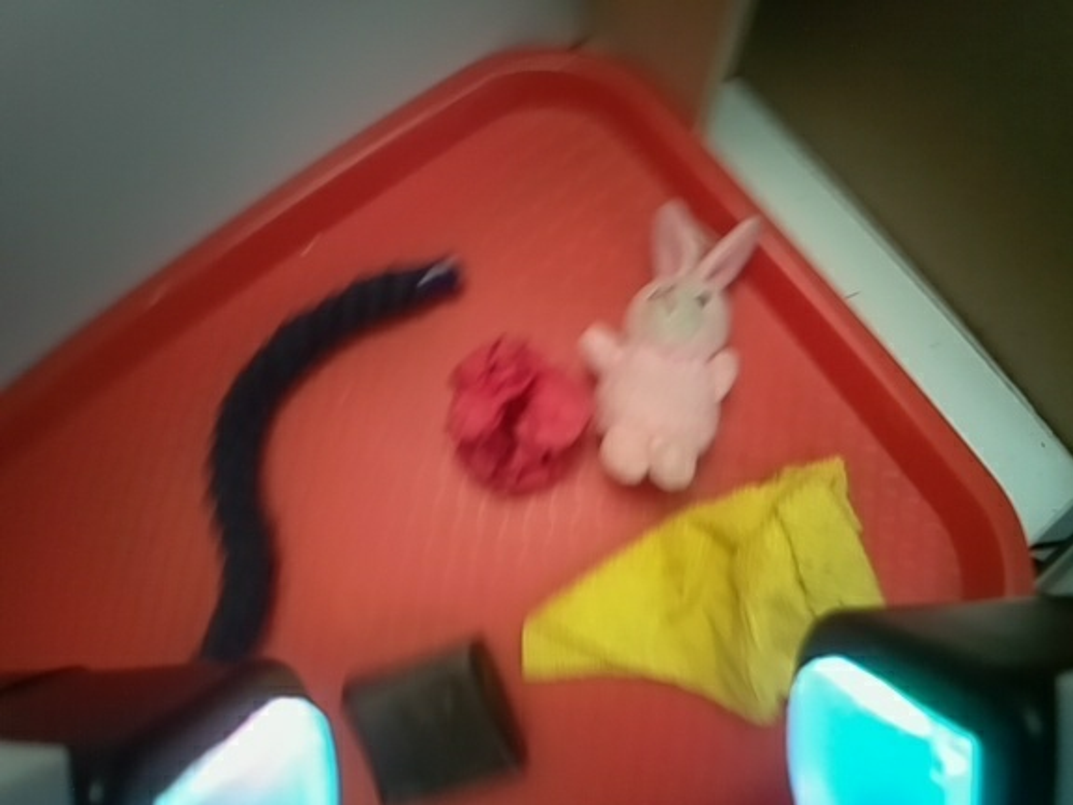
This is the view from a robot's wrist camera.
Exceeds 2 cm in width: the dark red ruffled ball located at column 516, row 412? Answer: Yes.
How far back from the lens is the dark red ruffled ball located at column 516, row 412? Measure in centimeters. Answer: About 18.8 cm.
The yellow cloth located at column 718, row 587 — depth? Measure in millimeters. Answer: About 193 mm.
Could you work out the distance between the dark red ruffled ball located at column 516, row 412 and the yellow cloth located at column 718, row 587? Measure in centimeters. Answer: About 8.3 cm.
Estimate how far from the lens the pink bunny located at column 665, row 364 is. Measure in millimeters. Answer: About 194 mm.
